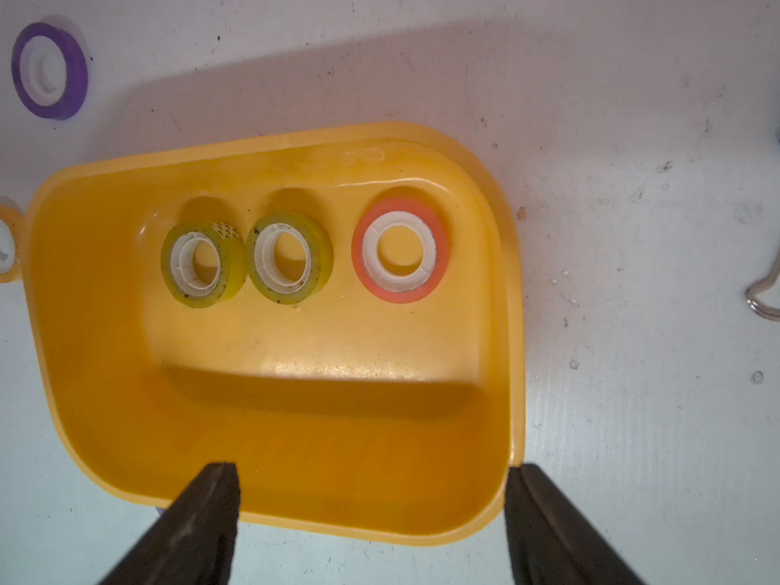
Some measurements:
If a laser dot intended for the orange-red roll at (400, 295) fell on the yellow-green roll at (229, 274), would the dot be off to the left or right of where it should be?
Answer: Left.
If the yellow-green roll at (229, 274) is tapped gently on its left side as the camera sees it, so it shifts a bit, are the orange-red roll at (400, 295) and the yellow-green roll at (229, 274) further apart or closer together afterwards?
Answer: Closer together.
